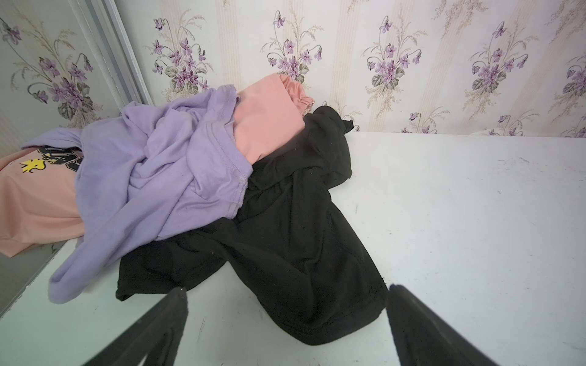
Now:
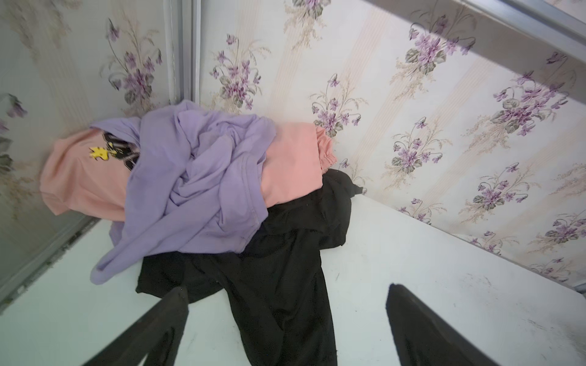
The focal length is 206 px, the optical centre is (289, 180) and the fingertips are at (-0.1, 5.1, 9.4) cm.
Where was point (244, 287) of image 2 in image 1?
[249, 249]
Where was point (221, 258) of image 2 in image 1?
[212, 228]
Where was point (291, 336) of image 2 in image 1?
[320, 278]
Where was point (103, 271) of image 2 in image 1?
[61, 282]
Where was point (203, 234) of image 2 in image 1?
[180, 208]
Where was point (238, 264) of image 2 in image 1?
[234, 229]
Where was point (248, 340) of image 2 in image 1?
[271, 300]
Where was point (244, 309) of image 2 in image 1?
[254, 269]
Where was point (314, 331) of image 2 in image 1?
[348, 266]
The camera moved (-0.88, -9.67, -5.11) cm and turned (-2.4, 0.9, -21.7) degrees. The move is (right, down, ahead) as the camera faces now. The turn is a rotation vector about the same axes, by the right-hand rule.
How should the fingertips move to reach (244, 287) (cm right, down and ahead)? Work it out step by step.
Same point in image 1: (249, 249)
Lens distortion: small
Corrected for the turn = (249, 249) rotated by (2.4, -0.9, 21.7) degrees = (225, 220)
Disparity in y = 220 − 287 = -67 px
Pixels from centre = 220 − 180 = 40 px
Depth = (focal length × move down − pixels from centre × move ahead) / disparity = (206 × (-9.67) − 40 × (-5.11)) / (-67) = (-1992.02 − (-204.4)) / (-67) = -1787.62 / (-67) = 26.7 cm
Right of the camera ≈ -5.9 cm
Down from the camera ≈ 13.0 cm
From the fingertips = (right, down, depth) − fingertips = (-5.9, 13.0, 26.7) − (-0.1, 5.1, 9.4) = (-5.8, 7.9, 17.3) cm
Would the fingertips close on that exact spot? no
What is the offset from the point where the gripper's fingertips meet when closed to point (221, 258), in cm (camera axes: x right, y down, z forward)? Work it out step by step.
Same point in image 1: (212, 228)
Lens distortion: small
Corrected for the turn = (212, 228) rotated by (2.4, -0.9, 21.7) degrees = (198, 187)
Disparity in y = 187 − 258 = -71 px
Pixels from centre = 187 − 180 = 7 px
Depth = (focal length × move down − pixels from centre × move ahead) / disparity = (206 × (-9.67) − 7 × (-5.11)) / (-71) = (-1992.02 − (-35.77)) / (-71) = -1956.25 / (-71) = 27.6 cm
Right of the camera ≈ -9.1 cm
Down from the camera ≈ 9.7 cm
From the fingertips = (right, down, depth) − fingertips = (-9.1, 9.7, 27.6) − (-0.1, 5.1, 9.4) = (-9.0, 4.6, 18.2) cm
Would the fingertips close on that exact spot? no
